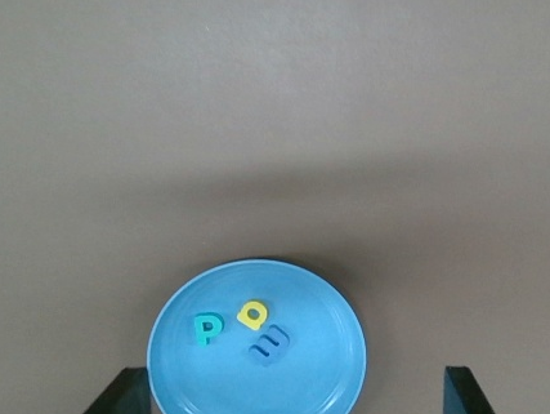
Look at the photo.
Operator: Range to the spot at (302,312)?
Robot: 0.471 meters
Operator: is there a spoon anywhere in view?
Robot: No, there's no spoon in view.
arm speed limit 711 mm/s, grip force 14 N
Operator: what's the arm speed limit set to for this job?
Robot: The arm speed limit is 711 mm/s.
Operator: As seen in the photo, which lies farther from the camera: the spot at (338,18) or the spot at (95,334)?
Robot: The spot at (95,334)
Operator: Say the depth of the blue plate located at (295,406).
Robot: 0.489 meters
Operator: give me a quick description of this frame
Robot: A blue plate with a few colored letter pieces on it sits on a plain grey-brown surface, with dark gripper fingers at the bottom edge.
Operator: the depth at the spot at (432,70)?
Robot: 0.424 meters
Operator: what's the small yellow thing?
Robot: A yellow letter piece.
